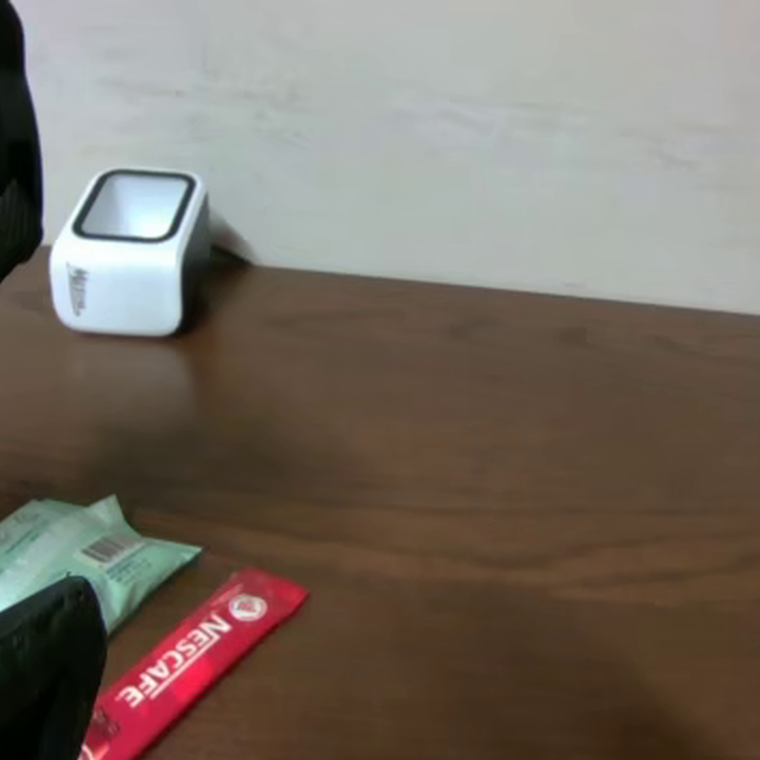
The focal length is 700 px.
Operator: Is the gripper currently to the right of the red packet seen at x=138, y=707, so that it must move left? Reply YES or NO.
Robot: YES.
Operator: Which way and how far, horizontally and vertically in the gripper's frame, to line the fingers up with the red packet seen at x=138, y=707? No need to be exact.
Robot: 4in left, then 5in down.
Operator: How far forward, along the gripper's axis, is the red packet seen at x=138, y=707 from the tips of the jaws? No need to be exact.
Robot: About 4in.
